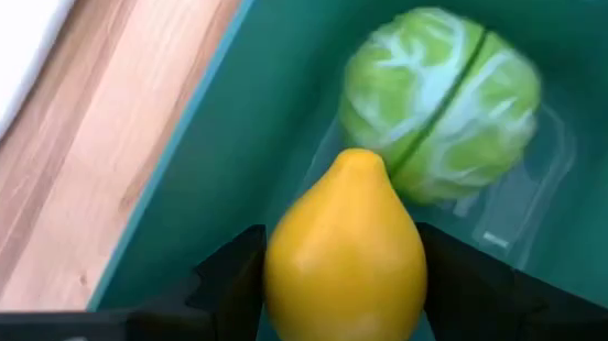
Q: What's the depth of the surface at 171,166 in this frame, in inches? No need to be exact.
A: 3 in
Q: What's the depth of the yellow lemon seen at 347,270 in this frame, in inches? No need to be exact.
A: 3 in
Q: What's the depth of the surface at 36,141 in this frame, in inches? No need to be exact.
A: 6 in
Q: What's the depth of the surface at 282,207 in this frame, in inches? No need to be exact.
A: 5 in
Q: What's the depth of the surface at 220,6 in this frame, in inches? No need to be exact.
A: 6 in
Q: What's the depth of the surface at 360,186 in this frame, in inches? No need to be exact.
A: 3 in
